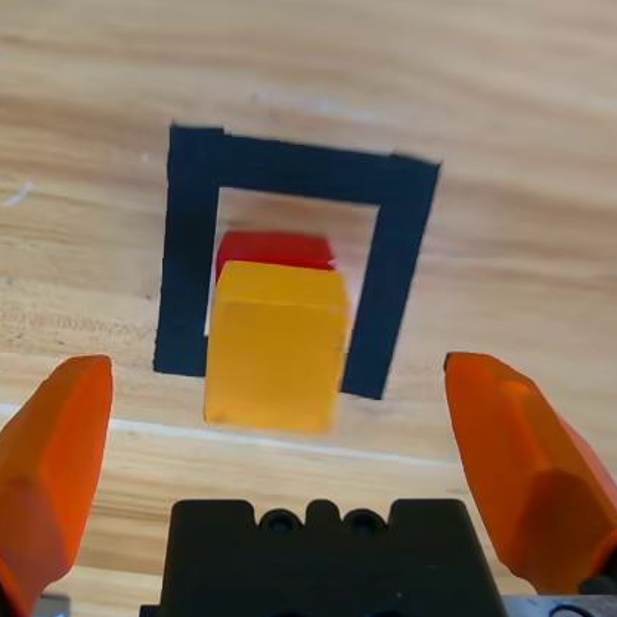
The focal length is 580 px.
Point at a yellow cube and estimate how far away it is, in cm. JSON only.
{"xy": [278, 315], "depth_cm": 15.7}
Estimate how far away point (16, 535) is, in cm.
8.9
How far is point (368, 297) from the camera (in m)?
0.239
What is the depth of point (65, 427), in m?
0.108
